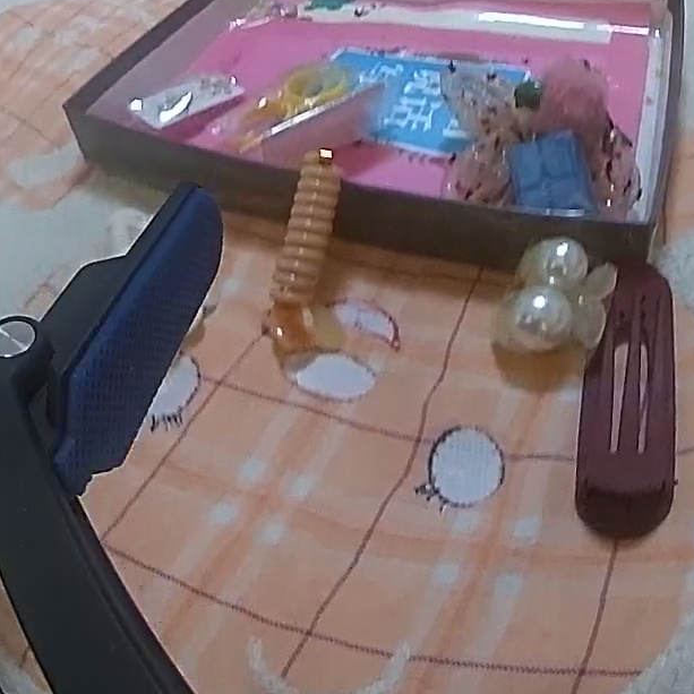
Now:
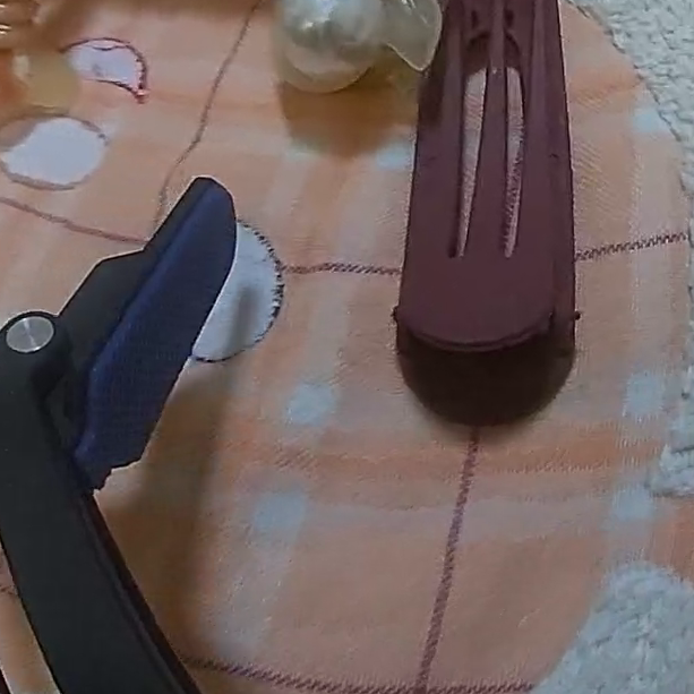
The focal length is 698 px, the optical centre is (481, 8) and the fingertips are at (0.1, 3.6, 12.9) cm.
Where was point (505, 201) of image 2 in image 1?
[638, 420]
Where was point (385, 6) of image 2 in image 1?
[573, 309]
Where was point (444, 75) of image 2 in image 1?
[603, 348]
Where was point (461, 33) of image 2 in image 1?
[614, 323]
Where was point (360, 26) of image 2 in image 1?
[559, 322]
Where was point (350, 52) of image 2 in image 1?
[551, 337]
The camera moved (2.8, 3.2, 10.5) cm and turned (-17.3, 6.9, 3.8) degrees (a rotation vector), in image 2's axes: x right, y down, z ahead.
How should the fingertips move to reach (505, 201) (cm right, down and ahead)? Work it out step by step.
Same point in image 1: (638, 420)
Lens distortion: too large to triangulate
Estimated depth: about 12.5 cm
Right of the camera: about 0.5 cm
Down from the camera: about 3.6 cm
Offset = (right, down, depth) - fingertips = (0.5, 3.6, 12.5) - (0.1, 3.6, 12.9) = (0.4, 0.0, -0.4) cm
Between the fingers? yes
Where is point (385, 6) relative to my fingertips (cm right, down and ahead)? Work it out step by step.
Same point in image 1: (573, 309)
Lens distortion: too large to triangulate
Estimated depth: about 14.3 cm
Right of the camera = (x - centre x) * depth / focal length = (385 - 481) * 14.3 / 698 = -2.0 cm
Down from the camera = (y - centre y) * depth / focal length = (6 - 8) * 14.3 / 698 = 0.0 cm
Offset = (right, down, depth) - fingertips = (-2.0, 0.0, 14.3) - (0.1, 3.6, 12.9) = (-2.1, -3.6, 1.4) cm
Between the fingers? no
